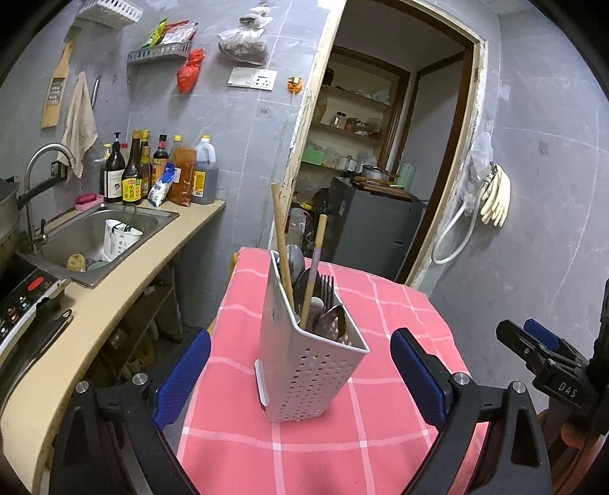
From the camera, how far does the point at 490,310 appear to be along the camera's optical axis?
659 mm

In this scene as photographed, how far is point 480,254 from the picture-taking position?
2.498 ft

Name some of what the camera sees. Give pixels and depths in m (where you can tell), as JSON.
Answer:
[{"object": "fork", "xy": [326, 286], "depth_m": 0.254}, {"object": "sink", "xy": [95, 244]}, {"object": "pink checked tablecloth", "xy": [373, 430], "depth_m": 0.234}, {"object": "white perforated utensil holder", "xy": [305, 366], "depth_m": 0.168}, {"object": "stove panel", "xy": [23, 301]}, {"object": "counter", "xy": [126, 289], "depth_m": 0.325}]

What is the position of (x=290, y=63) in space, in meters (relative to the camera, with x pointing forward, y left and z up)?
(0.608, 0.038, 0.722)

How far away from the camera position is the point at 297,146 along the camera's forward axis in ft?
2.564

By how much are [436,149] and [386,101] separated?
2.762ft

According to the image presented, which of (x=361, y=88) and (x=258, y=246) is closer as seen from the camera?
(x=258, y=246)

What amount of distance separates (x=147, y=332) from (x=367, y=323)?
3.088 feet

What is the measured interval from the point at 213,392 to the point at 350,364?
0.537 ft

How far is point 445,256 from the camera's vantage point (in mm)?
944

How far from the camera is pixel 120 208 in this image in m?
0.597

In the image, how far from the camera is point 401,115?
1.596m

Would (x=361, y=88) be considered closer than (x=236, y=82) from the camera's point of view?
No

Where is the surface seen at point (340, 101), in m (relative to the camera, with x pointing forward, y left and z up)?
(1.712, -0.358, 1.468)

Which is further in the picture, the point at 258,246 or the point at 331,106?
the point at 331,106

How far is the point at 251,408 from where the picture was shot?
0.752 feet

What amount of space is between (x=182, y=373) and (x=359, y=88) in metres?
2.302

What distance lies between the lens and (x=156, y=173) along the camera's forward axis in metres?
0.717
